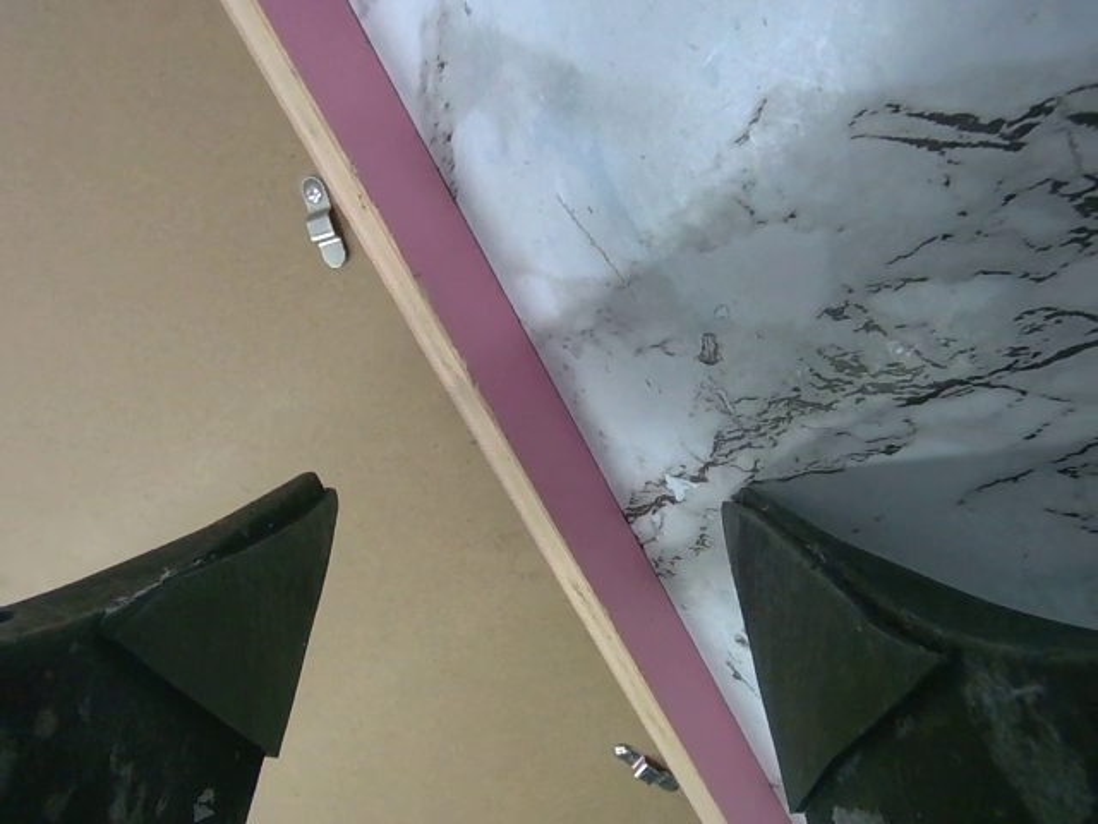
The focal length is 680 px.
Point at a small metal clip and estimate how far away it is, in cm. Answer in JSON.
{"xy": [318, 222], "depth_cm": 19.1}
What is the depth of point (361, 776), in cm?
31.1
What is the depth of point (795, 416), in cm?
12.6
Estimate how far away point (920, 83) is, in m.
0.084
